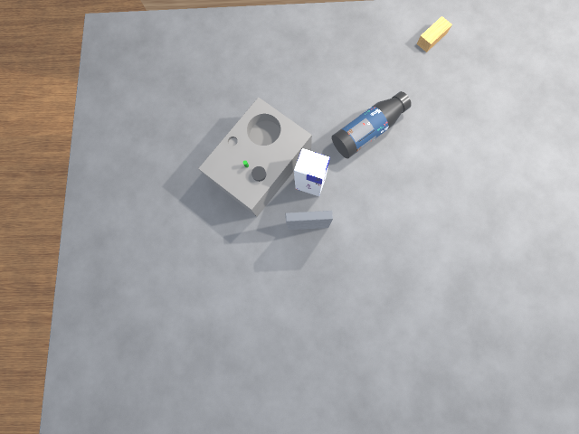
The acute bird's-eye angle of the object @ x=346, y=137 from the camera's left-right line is 37°.
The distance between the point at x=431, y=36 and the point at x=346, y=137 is 234 mm.
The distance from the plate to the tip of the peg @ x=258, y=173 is 8 mm.
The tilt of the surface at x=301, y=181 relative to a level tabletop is 90°.
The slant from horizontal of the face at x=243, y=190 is 0°.
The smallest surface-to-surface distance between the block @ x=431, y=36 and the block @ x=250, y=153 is 257 mm.
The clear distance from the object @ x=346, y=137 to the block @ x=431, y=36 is 103 mm.
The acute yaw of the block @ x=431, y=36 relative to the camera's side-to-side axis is 43°.
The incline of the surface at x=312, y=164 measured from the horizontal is 0°.
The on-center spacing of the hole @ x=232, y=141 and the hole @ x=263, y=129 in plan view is 48 mm.
